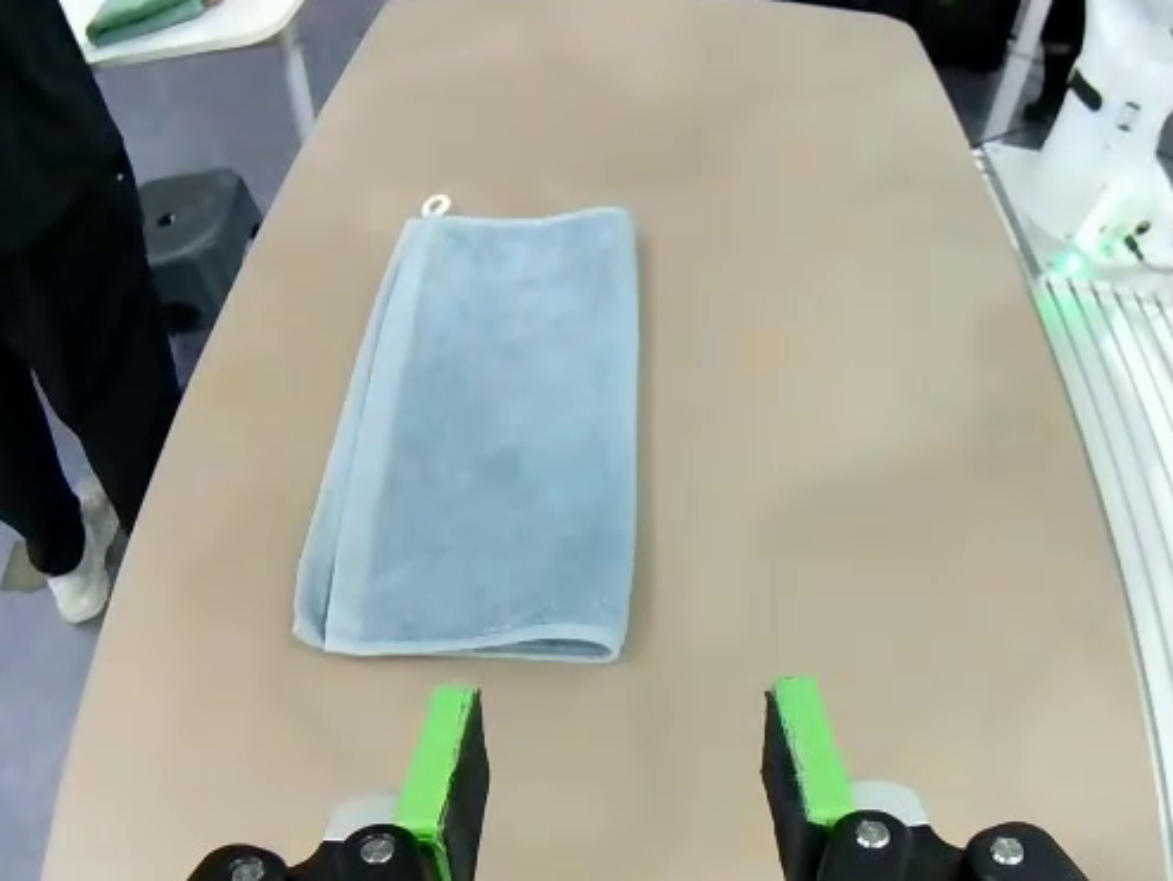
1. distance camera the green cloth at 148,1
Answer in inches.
32.3 in
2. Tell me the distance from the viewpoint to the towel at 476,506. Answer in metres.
0.478 m
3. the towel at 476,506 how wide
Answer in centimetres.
18.1 cm
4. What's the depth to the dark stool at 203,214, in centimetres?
134.5 cm
